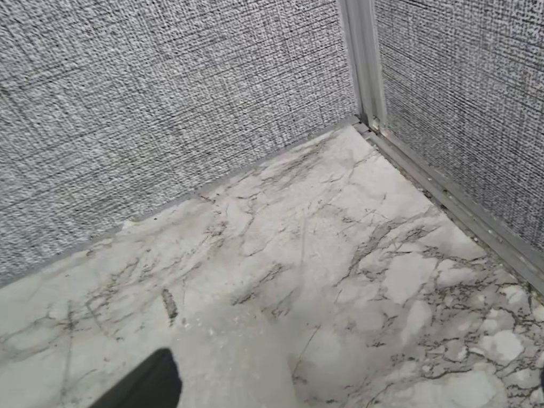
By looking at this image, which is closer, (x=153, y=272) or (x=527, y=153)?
(x=527, y=153)

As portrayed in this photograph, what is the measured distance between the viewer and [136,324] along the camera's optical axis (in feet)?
1.383

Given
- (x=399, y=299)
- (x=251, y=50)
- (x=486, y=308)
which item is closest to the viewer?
(x=486, y=308)

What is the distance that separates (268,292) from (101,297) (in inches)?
7.82

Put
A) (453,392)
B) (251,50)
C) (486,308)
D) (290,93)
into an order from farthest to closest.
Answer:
(290,93)
(251,50)
(486,308)
(453,392)

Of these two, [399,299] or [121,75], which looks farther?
[121,75]

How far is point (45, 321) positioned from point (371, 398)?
367mm

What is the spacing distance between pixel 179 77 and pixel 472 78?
35.2 centimetres

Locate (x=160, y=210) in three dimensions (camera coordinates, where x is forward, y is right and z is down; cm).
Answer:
(55.1, -14.5, 0.5)

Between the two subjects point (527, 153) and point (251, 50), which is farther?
point (251, 50)

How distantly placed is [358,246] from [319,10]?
0.307m

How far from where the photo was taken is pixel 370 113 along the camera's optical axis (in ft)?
1.810

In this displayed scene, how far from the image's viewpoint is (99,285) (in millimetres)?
482

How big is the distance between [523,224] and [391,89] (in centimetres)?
25.2

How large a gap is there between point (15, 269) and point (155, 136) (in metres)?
0.230

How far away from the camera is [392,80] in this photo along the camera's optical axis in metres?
0.483

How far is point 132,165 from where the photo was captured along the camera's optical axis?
51.5cm

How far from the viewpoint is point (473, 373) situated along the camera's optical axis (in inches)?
10.29

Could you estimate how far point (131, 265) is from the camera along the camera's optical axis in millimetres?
490

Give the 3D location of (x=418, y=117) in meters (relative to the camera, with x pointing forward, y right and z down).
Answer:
(0.466, 0.205, -0.114)

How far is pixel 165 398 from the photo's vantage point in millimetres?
101

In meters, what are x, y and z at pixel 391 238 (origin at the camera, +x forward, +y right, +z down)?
(0.378, 0.131, 0.034)

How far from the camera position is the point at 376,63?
49.6 cm
